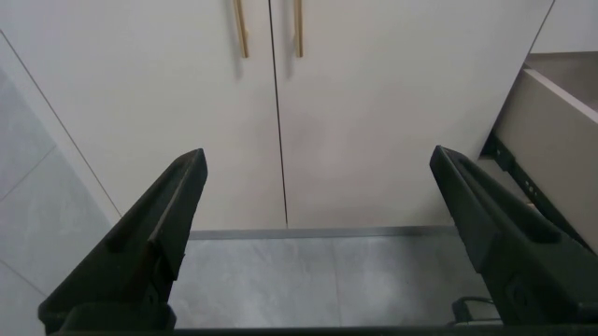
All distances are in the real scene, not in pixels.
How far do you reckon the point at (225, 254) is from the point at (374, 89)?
62.2 cm

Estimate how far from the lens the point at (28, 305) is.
51.0 cm

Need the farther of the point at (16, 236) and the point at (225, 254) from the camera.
the point at (225, 254)

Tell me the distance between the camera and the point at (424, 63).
49.3 cm

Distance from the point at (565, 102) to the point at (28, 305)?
92.9 cm

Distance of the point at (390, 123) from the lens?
57.6 cm

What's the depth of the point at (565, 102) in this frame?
44.5 cm

